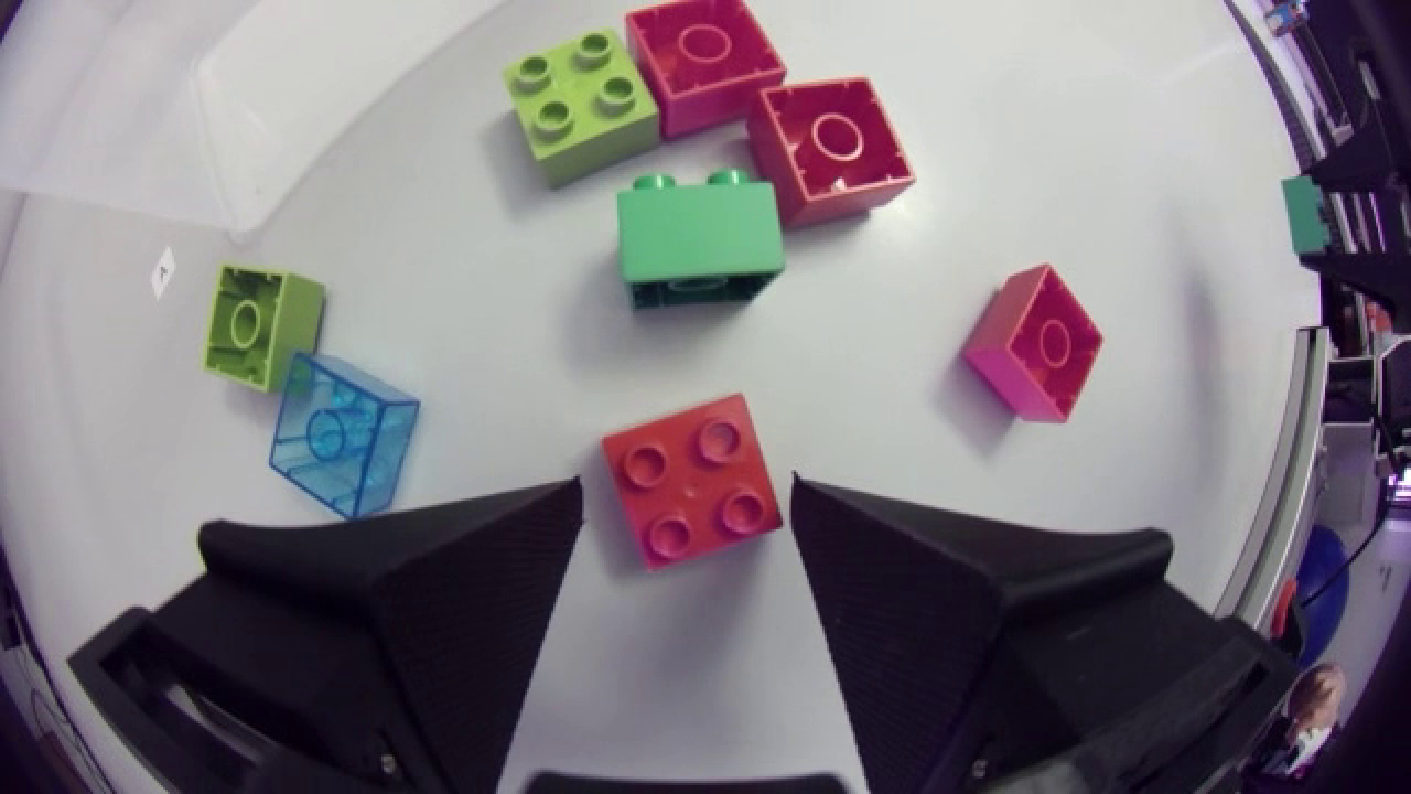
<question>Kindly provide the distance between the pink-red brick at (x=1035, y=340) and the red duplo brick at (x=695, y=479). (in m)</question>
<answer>Straight line: 0.098 metres.</answer>
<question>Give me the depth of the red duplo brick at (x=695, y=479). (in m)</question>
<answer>That's 0.103 metres.</answer>
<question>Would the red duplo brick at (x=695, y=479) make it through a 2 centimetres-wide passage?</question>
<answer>Nope</answer>
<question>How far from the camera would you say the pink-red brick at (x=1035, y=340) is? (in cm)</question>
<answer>11.2 centimetres from the camera.</answer>
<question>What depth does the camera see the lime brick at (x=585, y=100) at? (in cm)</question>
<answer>Roughly 10.7 centimetres from the viewpoint.</answer>
